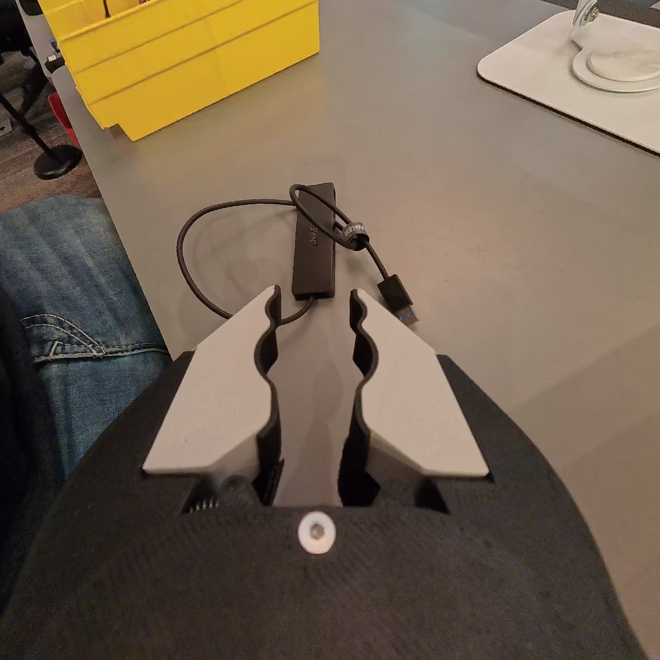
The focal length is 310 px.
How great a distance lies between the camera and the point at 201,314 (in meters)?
0.239

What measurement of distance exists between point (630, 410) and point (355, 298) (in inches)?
7.12

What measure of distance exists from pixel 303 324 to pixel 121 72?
0.325 meters

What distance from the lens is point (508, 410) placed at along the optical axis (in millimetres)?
190

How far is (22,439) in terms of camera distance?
0.641 feet

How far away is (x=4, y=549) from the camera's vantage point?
0.168m

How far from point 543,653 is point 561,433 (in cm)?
17.6

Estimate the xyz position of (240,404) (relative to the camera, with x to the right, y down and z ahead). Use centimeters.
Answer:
(-2.3, 1.8, 7.6)

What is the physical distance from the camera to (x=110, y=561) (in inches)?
1.80

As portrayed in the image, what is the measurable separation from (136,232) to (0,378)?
0.160 metres

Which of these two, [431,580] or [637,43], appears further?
[637,43]

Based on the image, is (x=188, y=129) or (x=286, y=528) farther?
(x=188, y=129)

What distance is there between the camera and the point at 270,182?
297mm

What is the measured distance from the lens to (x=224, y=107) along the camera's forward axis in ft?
1.183

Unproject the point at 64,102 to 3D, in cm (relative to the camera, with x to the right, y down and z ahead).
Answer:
(-37.8, -32.3, 40.8)

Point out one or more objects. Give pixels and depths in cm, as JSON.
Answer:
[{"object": "grey table", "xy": [485, 208], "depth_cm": 25.6}, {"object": "black USB hub", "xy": [314, 248], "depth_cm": 24.2}]

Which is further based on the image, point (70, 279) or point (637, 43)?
point (637, 43)

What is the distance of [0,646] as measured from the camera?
41 mm
